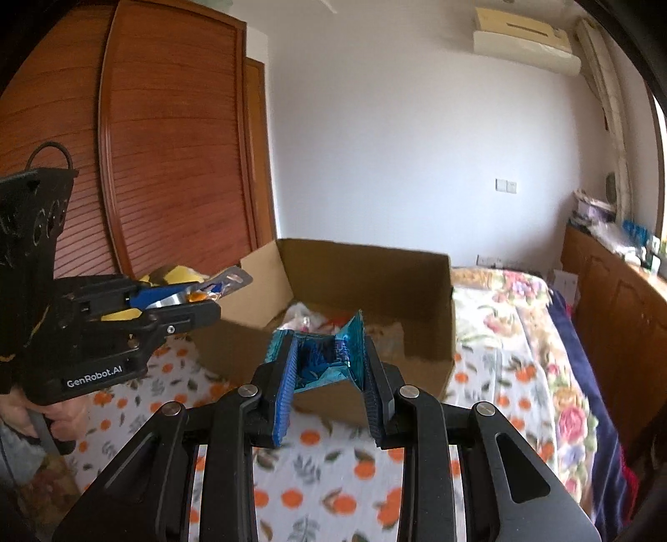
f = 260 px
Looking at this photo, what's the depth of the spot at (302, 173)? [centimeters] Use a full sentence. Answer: From the viewpoint of this photo, the spot at (302, 173) is 206.0 cm away.
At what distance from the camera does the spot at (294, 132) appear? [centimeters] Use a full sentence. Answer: Along the camera's viewing axis, the spot at (294, 132) is 192.0 cm out.
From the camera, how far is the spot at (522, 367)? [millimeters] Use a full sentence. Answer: The camera is separated from the spot at (522, 367) by 278 mm.
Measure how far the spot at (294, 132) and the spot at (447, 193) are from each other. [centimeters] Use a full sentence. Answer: The segment joining the spot at (294, 132) and the spot at (447, 193) has a length of 132.9 cm.
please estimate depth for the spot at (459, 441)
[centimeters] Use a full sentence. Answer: The spot at (459, 441) has a depth from the camera of 6.2 cm.
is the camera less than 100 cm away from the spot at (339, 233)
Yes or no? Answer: No.
